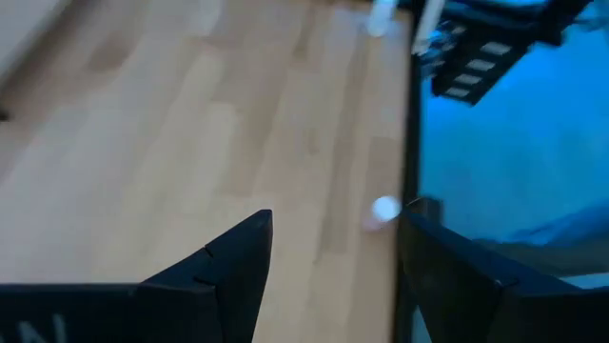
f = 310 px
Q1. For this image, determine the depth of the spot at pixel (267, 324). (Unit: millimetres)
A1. roughly 326 millimetres

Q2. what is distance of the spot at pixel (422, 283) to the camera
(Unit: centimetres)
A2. roughly 8.7 centimetres

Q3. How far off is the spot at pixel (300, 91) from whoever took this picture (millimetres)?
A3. roughly 465 millimetres

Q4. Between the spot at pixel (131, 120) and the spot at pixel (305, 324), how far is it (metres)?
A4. roughly 0.339 metres

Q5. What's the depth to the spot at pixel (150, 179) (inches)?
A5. roughly 14.9 inches

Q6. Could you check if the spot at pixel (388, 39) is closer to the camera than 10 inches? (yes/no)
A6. no

